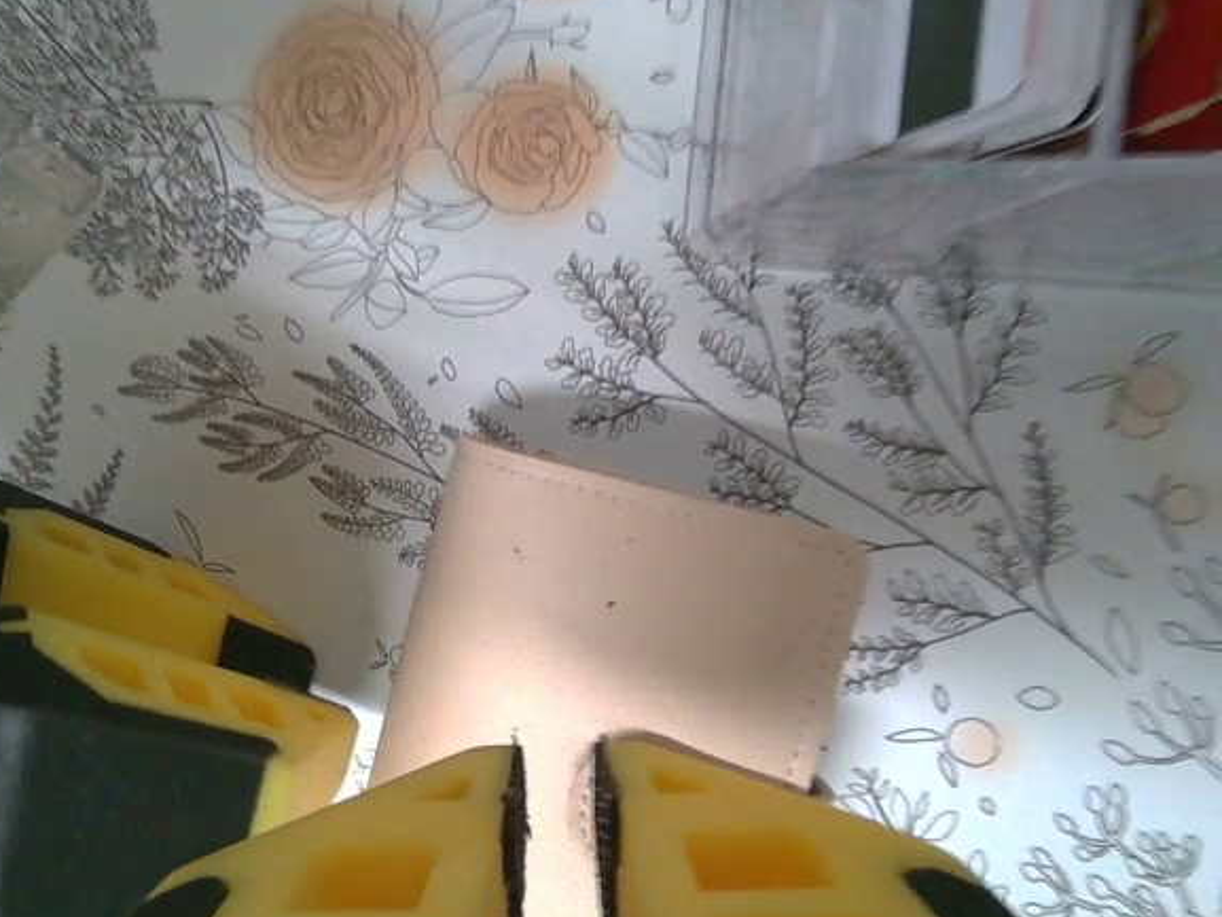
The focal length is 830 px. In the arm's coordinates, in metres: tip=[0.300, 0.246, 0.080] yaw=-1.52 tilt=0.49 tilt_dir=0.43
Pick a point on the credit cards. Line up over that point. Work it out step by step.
Credit cards: at (968, 34)
Where the gripper would land: (606, 687)
Offset right in the picture: about 0.051 m
Offset up in the picture: about 0.090 m
Picture right, in the arm's axes = (cos(yaw), sin(yaw)) = (cos(-1.52), sin(-1.52)) = (0.051, -0.999)
Picture up, in the arm's axes = (-sin(yaw), cos(yaw)) = (0.999, 0.051)
Move = offset right * picture right + offset up * picture up = 0.051 * (0.051, -0.999) + 0.090 * (0.999, 0.051) = (0.093, -0.046) m
Goal = tip + move = (0.300, 0.246) + (0.093, -0.046) = (0.393, 0.200) m
Distance to move = sqrt(0.093^2 + (-0.046)^2) = 0.104 m
Lined up before the move (within 0.02 m)? 0.104 >= 0.02, so no
